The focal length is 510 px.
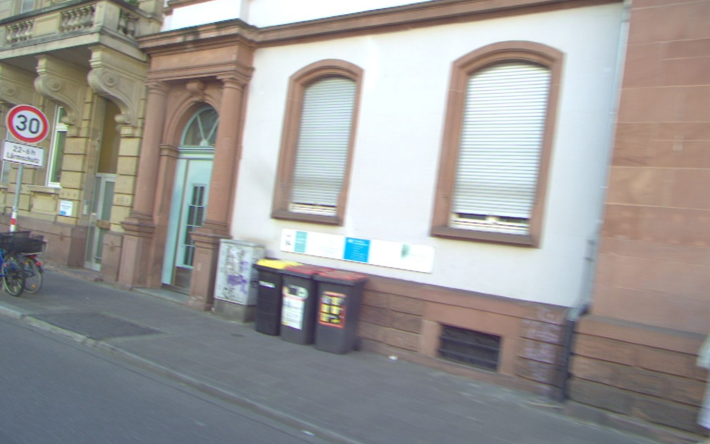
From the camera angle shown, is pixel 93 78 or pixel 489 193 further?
pixel 93 78

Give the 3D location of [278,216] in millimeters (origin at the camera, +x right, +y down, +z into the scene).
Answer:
(-1247, -71, 8464)

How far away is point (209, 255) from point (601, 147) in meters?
6.40

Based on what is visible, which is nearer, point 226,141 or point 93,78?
point 226,141

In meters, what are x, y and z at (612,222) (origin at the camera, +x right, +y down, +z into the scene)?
(2.73, 0.00, 5.22)

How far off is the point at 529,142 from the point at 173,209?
7184mm

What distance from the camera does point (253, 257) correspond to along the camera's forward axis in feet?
27.1

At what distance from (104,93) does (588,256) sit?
369 inches

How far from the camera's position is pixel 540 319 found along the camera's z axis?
589 cm

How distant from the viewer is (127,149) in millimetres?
10992

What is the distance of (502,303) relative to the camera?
244 inches

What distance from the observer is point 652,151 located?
5076 millimetres

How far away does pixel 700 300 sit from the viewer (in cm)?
468

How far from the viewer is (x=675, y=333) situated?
15.4ft

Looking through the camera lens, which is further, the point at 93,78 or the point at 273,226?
the point at 93,78

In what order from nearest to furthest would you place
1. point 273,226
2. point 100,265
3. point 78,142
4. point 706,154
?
point 706,154
point 273,226
point 100,265
point 78,142

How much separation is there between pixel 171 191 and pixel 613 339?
8.61 m

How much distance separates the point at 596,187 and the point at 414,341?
295 centimetres

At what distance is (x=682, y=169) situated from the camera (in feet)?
16.0

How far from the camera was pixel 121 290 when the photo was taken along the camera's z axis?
1013 centimetres

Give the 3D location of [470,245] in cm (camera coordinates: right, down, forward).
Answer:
(153, 30, 662)

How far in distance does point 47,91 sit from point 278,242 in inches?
268

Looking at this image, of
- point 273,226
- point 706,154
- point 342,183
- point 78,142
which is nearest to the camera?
point 706,154
